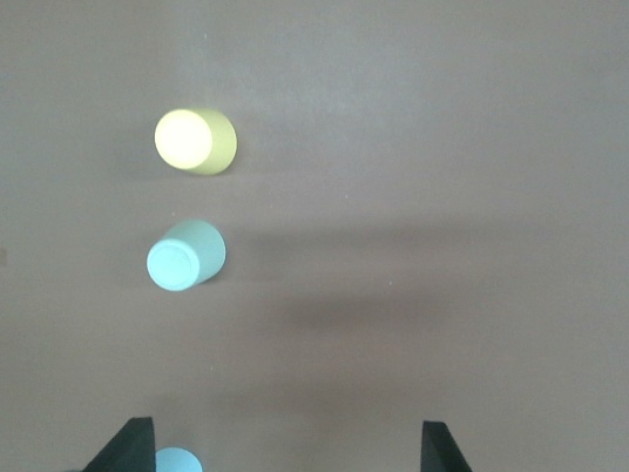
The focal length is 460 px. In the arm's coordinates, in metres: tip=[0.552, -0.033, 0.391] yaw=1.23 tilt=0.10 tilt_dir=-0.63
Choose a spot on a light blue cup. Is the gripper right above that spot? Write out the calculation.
Light blue cup: pixel (187, 257)
Where the gripper would land: (319, 246)
Error right in the image ≈ -0.135 m
Error up in the image ≈ 0.004 m
Image right, in the arm's axes = (cos(yaw), sin(yaw)) = (cos(1.23), sin(1.23)) = (0.334, 0.942)
Image up, in the arm's axes = (-sin(yaw), cos(yaw)) = (-0.942, 0.334)
Move = error right · image right + error up · image up = -0.135 · (0.334, 0.942) + 0.004 · (-0.942, 0.334) = (-0.049, -0.126) m
Goal = tip + move = (0.552, -0.033) + (-0.049, -0.126) = (0.503, -0.159) m
Length of the move = √((-0.049)² + (-0.126)²) = 0.135 m
Lined up (within 0.02 m)? 0.135 ≥ 0.02, so no
